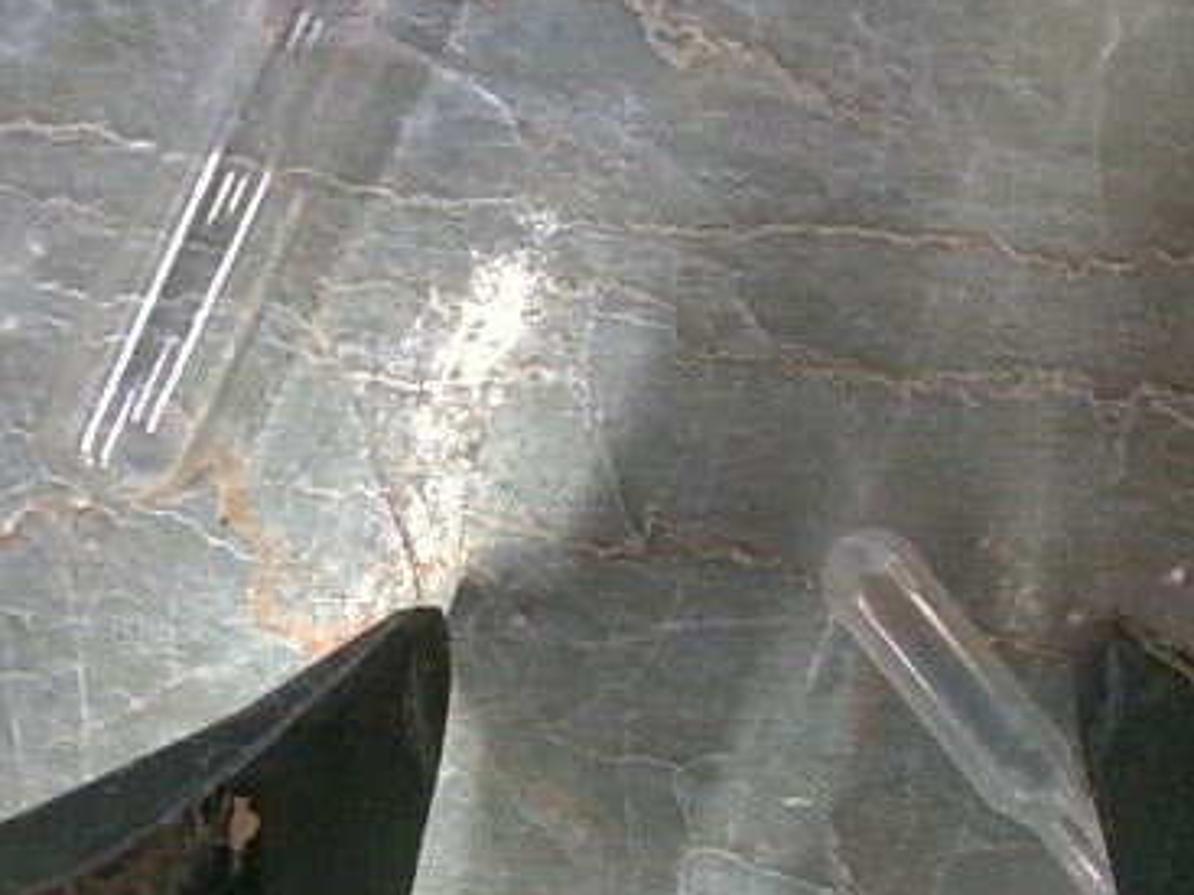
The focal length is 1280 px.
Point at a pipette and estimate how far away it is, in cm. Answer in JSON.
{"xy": [886, 597], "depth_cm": 14.9}
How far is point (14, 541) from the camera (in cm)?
15.9
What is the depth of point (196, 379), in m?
0.156
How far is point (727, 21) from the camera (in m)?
0.148
